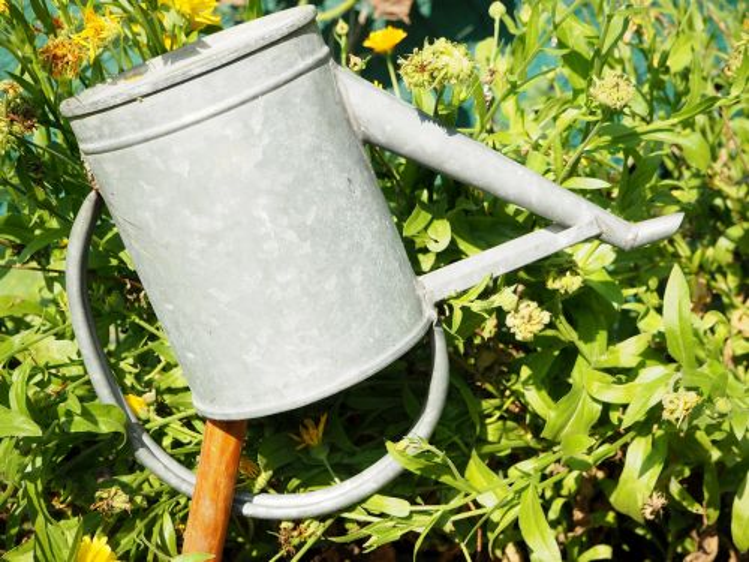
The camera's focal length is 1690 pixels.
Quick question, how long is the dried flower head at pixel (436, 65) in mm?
Approx. 31 mm
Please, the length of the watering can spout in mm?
Approx. 154 mm
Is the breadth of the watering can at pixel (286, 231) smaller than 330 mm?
Yep
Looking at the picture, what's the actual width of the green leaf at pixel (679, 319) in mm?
Approx. 13 mm
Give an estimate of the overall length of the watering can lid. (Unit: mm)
Approx. 111 mm
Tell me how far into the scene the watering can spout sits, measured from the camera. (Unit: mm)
Approx. 739 mm
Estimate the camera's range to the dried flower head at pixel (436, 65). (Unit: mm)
Approx. 726 mm
